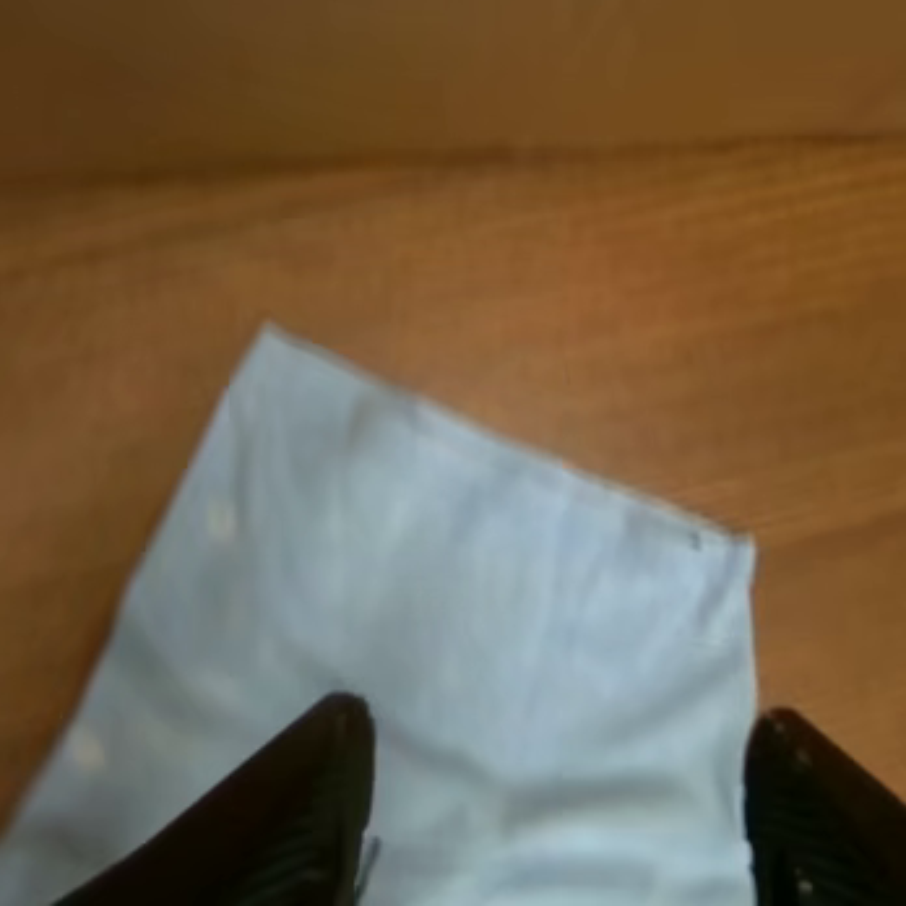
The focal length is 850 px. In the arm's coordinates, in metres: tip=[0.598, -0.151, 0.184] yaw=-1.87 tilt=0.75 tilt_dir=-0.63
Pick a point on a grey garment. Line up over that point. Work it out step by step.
Grey garment: pixel (391, 563)
Going straight down, the gripper lands at: (393, 679)
Error right in the image: about -0.003 m
Error up in the image: about 0.036 m
Image right, in the arm's axes = (cos(yaw), sin(yaw)) = (cos(-1.87), sin(-1.87)) = (-0.295, -0.956)
Image up, in the arm's axes = (-sin(yaw), cos(yaw)) = (0.956, -0.295)
Move = error right * image right + error up * image up = -0.003 * (-0.295, -0.956) + 0.036 * (0.956, -0.295) = (0.035, -0.008) m
New position = tip + move = (0.598, -0.151) + (0.035, -0.008) = (0.633, -0.159) m
Distance to move = sqrt(0.035^2 + (-0.008)^2) = 0.036 m
Lined up before the move (within 0.02 m)? 0.036 >= 0.02, so no
